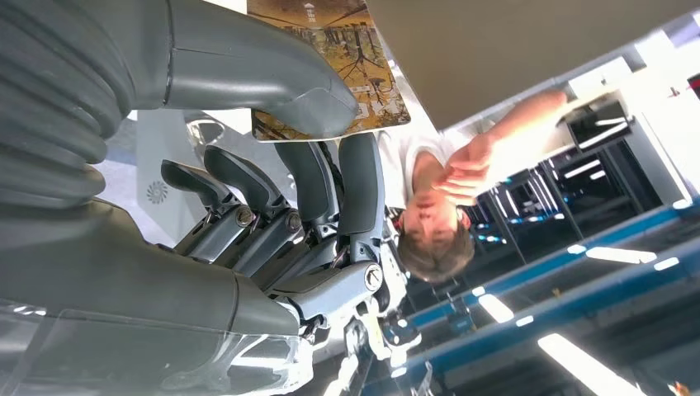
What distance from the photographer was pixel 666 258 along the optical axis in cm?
322.6

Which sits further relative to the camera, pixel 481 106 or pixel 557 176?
pixel 557 176

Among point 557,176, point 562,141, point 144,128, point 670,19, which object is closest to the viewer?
point 670,19

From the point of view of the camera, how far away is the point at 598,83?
235.8 cm

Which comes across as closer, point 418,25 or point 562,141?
point 418,25

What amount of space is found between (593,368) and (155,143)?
302.2cm

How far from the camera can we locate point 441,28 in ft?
1.326

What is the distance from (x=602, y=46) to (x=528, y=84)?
0.077 metres

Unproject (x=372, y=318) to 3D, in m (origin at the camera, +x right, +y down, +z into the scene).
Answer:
(0.134, 0.650, 1.989)

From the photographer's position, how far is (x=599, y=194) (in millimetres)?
5136

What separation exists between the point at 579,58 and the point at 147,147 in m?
1.543

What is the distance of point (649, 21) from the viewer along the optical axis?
339mm

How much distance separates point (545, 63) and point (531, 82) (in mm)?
25

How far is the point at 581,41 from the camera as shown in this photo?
1.153ft

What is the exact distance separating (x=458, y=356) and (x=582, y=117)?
97.15 inches

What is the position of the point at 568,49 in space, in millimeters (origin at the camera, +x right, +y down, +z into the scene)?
(220, -154, 353)

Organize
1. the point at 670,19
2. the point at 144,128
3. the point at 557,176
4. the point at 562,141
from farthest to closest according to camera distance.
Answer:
the point at 557,176 > the point at 562,141 > the point at 144,128 > the point at 670,19

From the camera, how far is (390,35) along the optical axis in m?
0.419

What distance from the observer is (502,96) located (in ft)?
1.166

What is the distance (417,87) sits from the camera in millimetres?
389

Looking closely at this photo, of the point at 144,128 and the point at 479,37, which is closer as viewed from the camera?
the point at 479,37

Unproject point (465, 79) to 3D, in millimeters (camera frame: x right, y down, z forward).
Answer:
(123, -130, 375)

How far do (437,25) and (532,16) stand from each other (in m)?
0.100
